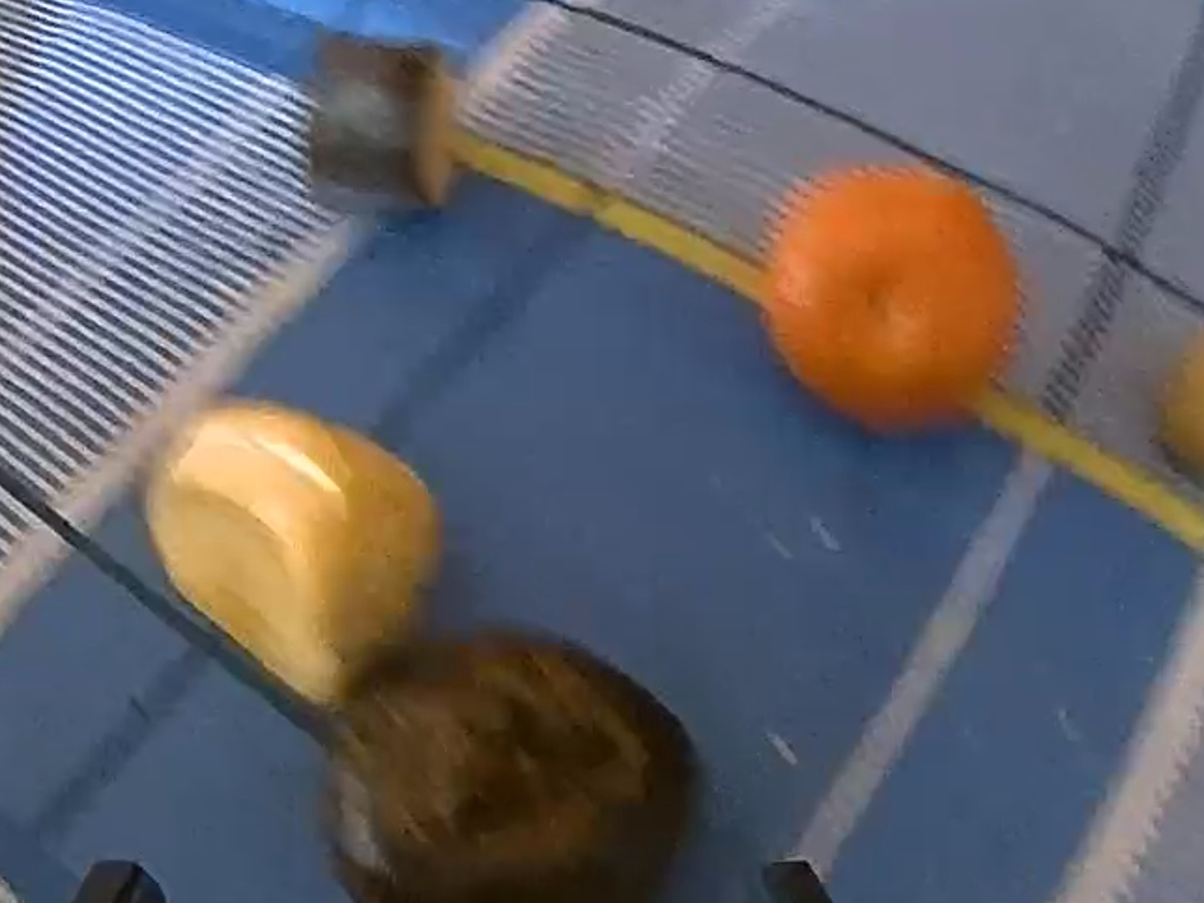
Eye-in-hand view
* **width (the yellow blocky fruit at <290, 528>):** 5cm
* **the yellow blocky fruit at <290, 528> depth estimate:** 16cm
